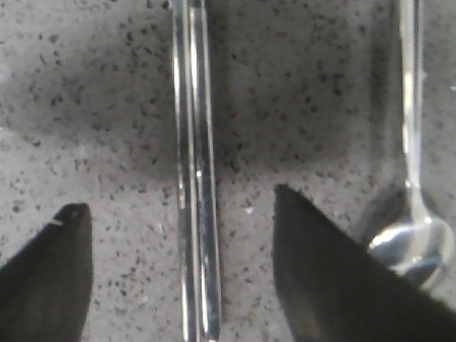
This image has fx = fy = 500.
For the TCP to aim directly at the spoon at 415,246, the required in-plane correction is 0.080m right and 0.038m down.
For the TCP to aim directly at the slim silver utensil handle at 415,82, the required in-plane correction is 0.074m right and 0.019m up.
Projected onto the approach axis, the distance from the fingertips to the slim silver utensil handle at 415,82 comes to 0.057m.
